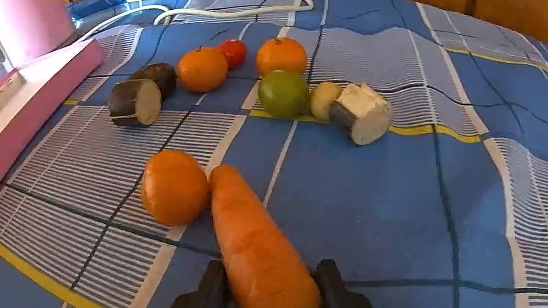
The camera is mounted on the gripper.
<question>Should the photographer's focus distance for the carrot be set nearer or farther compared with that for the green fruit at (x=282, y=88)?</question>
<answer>Nearer.</answer>
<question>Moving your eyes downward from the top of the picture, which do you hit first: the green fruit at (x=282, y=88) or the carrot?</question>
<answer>The green fruit.</answer>
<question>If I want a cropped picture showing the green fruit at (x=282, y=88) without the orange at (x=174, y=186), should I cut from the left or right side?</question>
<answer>Left.</answer>
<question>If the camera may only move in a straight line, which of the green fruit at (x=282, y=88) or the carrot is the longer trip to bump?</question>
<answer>The green fruit.</answer>
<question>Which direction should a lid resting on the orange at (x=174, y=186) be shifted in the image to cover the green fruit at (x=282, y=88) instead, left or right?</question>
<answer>Right.</answer>
